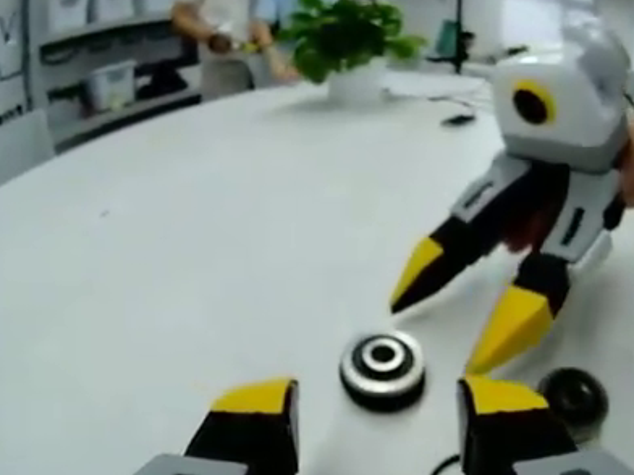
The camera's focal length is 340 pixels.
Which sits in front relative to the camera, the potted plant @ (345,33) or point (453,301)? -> Point (453,301) is closer.
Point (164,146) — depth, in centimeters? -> It's about 63.9 centimeters away.
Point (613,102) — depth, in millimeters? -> Maybe 120 millimeters.
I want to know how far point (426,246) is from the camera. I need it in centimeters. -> Around 20.0 centimeters.
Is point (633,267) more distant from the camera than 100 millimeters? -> yes
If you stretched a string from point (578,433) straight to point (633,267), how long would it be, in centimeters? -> My estimate is 20.3 centimeters.
